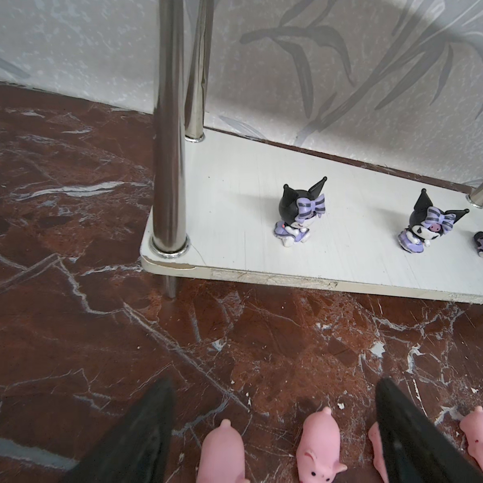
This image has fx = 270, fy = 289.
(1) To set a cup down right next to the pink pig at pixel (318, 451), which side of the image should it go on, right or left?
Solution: Right
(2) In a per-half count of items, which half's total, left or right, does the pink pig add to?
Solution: Right
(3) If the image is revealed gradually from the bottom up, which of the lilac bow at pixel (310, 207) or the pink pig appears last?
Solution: The lilac bow
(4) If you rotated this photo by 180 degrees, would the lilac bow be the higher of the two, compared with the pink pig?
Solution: No
